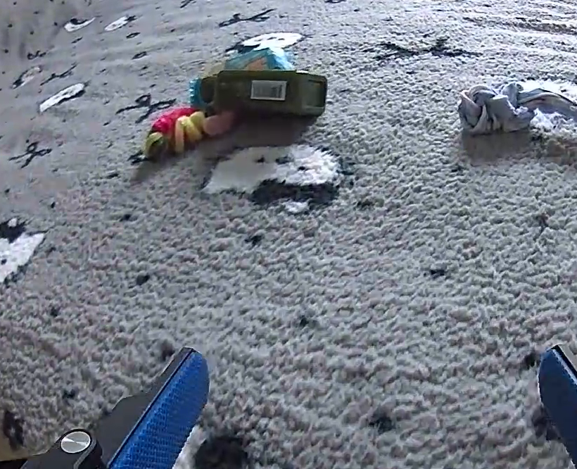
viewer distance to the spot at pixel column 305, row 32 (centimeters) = 45.5
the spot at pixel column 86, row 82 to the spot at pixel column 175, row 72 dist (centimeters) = 17.9
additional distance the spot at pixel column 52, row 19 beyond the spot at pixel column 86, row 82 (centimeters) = 30.1
